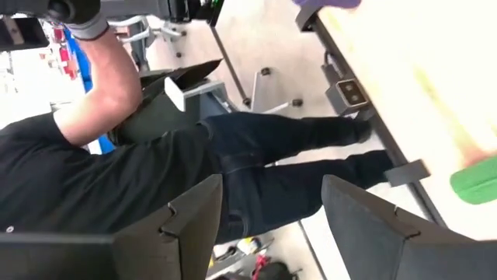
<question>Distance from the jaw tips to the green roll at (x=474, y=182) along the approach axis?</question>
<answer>13.8 cm</answer>
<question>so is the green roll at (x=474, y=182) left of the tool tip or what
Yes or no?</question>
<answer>no</answer>
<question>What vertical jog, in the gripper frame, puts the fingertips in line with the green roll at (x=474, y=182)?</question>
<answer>7.9 cm down</answer>
